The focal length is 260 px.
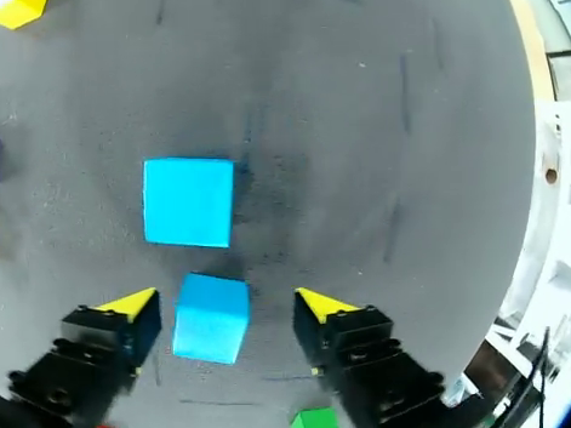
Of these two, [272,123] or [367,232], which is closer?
[272,123]

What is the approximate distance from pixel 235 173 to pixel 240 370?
11.9 cm

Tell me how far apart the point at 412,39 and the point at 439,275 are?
146mm

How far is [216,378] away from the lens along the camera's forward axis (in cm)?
13.6

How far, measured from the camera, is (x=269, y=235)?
4.66 inches

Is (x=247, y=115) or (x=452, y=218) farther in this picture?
(x=452, y=218)

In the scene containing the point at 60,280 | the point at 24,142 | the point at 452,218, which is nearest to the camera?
the point at 24,142

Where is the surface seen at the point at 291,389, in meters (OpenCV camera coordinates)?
(0.011, 0.124, 0.150)

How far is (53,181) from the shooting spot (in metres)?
0.090

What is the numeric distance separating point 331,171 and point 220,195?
0.188ft

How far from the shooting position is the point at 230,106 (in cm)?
10.1

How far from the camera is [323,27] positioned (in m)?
0.099

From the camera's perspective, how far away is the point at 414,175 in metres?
0.126

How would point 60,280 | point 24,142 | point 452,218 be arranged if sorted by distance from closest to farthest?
point 24,142, point 60,280, point 452,218

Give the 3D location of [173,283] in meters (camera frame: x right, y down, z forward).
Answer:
(-0.054, 0.035, 0.115)

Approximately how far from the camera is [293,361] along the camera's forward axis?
142 mm

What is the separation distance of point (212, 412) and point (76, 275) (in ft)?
0.462

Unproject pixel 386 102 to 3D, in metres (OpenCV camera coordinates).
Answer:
(0.053, -0.054, 0.114)

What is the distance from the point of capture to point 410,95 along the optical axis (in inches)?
4.54

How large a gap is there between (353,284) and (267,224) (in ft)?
0.196

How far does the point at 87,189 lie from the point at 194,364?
0.388 feet

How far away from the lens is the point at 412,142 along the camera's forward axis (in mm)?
122

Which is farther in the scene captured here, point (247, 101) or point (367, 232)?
point (367, 232)
